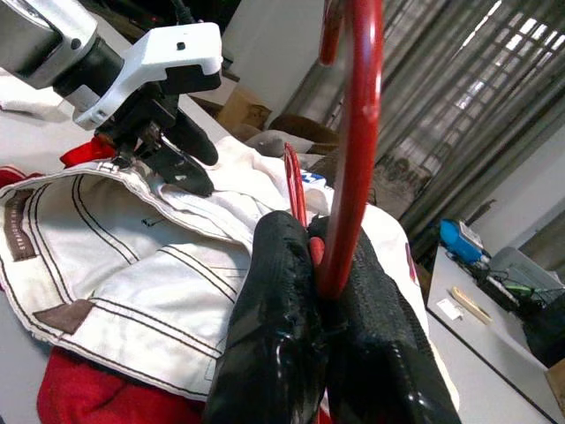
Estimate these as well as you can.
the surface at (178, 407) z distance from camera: 21.5 cm
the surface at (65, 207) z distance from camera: 29.2 cm
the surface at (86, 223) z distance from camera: 29.3 cm
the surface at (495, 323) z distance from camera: 99.4 cm
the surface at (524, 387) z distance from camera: 75.9 cm
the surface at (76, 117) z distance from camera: 24.6 cm
